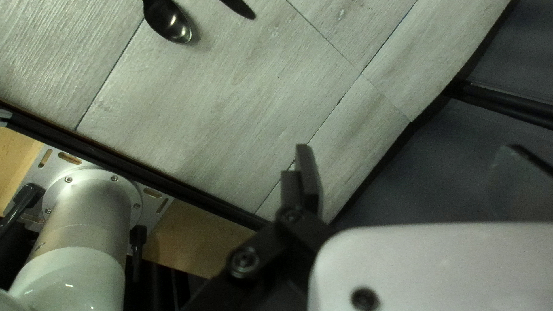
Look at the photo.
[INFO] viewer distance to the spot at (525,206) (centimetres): 12.6
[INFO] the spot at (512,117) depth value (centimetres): 56.4
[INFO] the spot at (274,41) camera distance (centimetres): 44.4
